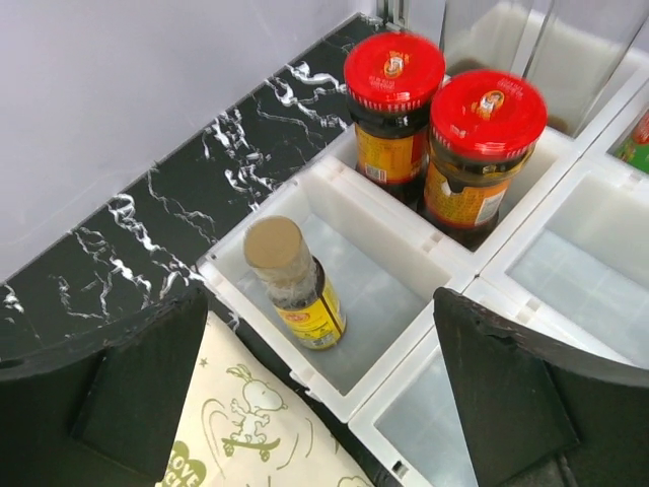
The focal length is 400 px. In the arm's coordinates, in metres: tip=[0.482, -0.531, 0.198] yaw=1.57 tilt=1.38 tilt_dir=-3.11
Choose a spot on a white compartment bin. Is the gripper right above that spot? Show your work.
White compartment bin: at (383, 266)
Where the gripper would land: (349, 385)
Error right in the image ≈ 0.031 m
Error up in the image ≈ 0.094 m
Image right, in the arm's axes = (cos(yaw), sin(yaw)) = (cos(1.57), sin(1.57)) = (0.001, 1.000)
Image up, in the arm's axes = (-sin(yaw), cos(yaw)) = (-1.000, 0.001)
Move = error right × image right + error up × image up = 0.031 × (0.001, 1.000) + 0.094 × (-1.000, 0.001) = (-0.094, 0.031) m
New position = tip + move = (0.482, -0.531) + (-0.094, 0.031) = (0.388, -0.500) m
Distance to move = √((-0.094)² + 0.031²) = 0.099 m
Lined up (within 0.02 m)? 0.099 ≥ 0.02, so no
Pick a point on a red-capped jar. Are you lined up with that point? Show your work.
Red-capped jar: at (488, 114)
Where the gripper would land: (349, 385)
Error right in the image ≈ 0.091 m
Error up in the image ≈ 0.123 m
Image right, in the arm's axes = (cos(yaw), sin(yaw)) = (cos(1.57), sin(1.57)) = (0.001, 1.000)
Image up, in the arm's axes = (-sin(yaw), cos(yaw)) = (-1.000, 0.001)
Move = error right × image right + error up × image up = 0.091 × (0.001, 1.000) + 0.123 × (-1.000, 0.001) = (-0.123, 0.091) m
New position = tip + move = (0.482, -0.531) + (-0.123, 0.091) = (0.359, -0.440) m
Distance to move = √((-0.123)² + 0.091²) = 0.153 m
Lined up (within 0.02 m)? 0.153 ≥ 0.02, so no
